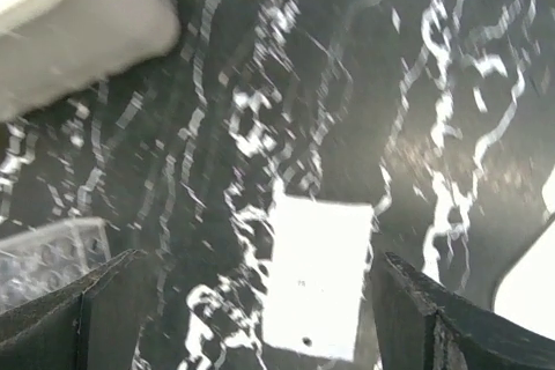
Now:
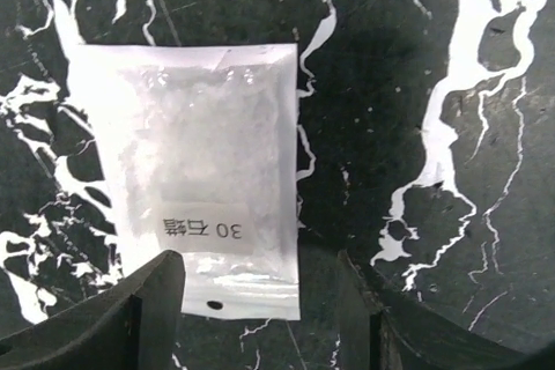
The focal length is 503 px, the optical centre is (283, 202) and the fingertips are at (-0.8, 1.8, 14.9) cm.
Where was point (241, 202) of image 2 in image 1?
[337, 278]
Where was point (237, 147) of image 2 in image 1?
[340, 248]
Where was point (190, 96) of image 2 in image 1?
[324, 221]
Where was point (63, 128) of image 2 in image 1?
[259, 232]
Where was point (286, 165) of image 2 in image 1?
[361, 260]
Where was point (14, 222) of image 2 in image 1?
[211, 280]
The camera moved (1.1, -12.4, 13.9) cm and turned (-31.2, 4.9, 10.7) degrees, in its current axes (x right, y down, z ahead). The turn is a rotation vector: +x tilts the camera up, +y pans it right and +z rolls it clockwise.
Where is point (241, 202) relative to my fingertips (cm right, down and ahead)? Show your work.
Same point in image 1: (337, 278)
Lens distortion: small
Corrected for the turn = (337, 278) rotated by (31.2, -4.9, -10.7) degrees = (282, -14)
Parallax in y = -14 - 202 = -216 px
Pixels from centre = -14 - 202 = -216 px
Depth = (focal length · move down - pixels from centre · move ahead) / parallax = (503 · (-12.4) - (-216) · 13.9) / (-216) = (-6237.2 - (-3002.4)) / (-216) = -3234.8 / (-216) = 15.0 cm
Right of the camera = (x - centre x) · depth / focal length = (241 - 283) · 15.0 / 503 = -1.3 cm
Down from the camera = (y - centre y) · depth / focal length = (202 - 202) · 15.0 / 503 = 0.0 cm
From the fingertips = (right, down, depth) - fingertips = (-1.3, 0.0, 15.0) - (-0.8, 1.8, 14.9) = (-0.5, -1.8, 0.1) cm
Between the fingers? maybe
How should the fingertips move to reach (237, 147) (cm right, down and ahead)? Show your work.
Same point in image 1: (340, 248)
Lens distortion: small
Corrected for the turn = (340, 248) rotated by (31.2, -4.9, -10.7) degrees = (280, -50)
Parallax in y = -50 - 147 = -197 px
Pixels from centre = -50 - 202 = -252 px
Depth = (focal length · move down - pixels from centre · move ahead) / parallax = (503 · (-12.4) - (-252) · 13.9) / (-197) = (-6237.2 - (-3502.8)) / (-197) = -2734.4 / (-197) = 13.9 cm
Right of the camera = (x - centre x) · depth / focal length = (237 - 283) · 13.9 / 503 = -1.3 cm
Down from the camera = (y - centre y) · depth / focal length = (147 - 202) · 13.9 / 503 = -1.5 cm
From the fingertips = (right, down, depth) - fingertips = (-1.3, -1.5, 13.9) - (-0.8, 1.8, 14.9) = (-0.5, -3.3, -1.0) cm
Between the fingers? no
